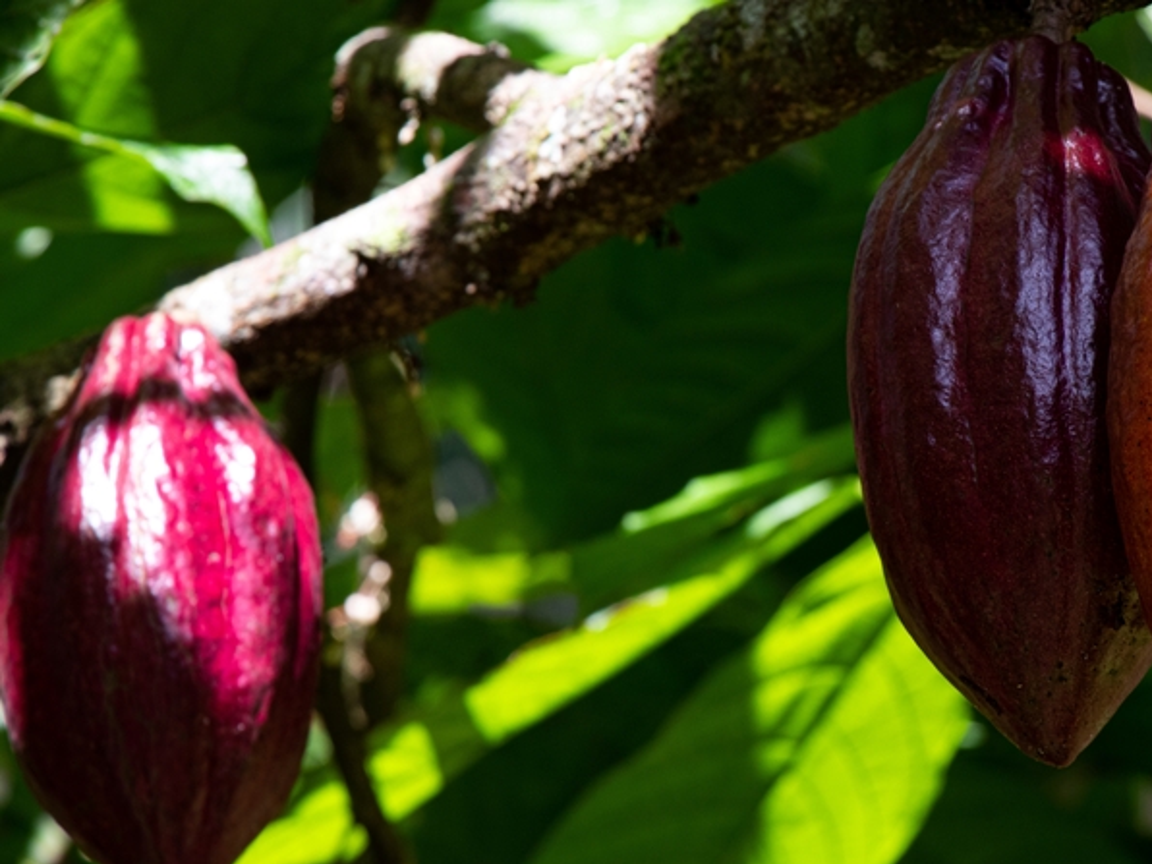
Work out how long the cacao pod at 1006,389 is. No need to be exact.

16 cm

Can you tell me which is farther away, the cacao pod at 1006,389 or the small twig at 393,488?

the small twig

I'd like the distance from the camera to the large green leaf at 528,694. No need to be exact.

82 cm

